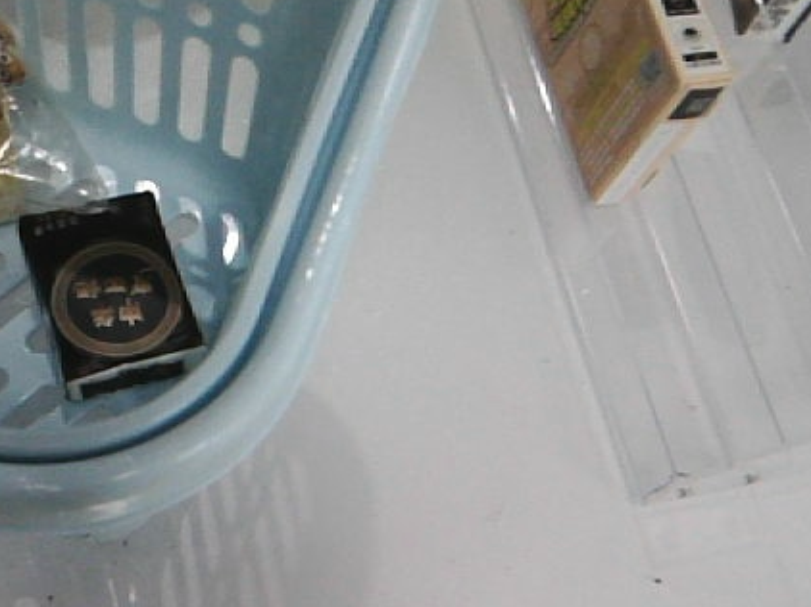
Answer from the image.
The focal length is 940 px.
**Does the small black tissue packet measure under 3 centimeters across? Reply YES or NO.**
NO

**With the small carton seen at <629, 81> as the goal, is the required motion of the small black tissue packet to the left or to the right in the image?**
right

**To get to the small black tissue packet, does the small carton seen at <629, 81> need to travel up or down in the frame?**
down

